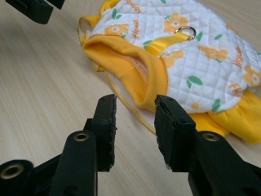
The camera is separated from the surface at (46, 104) by 191 millimeters.
The garment at (197, 49) has a depth from the camera of 183 millimeters.
The surface at (64, 57) appears at a camera distance of 231 millimeters.
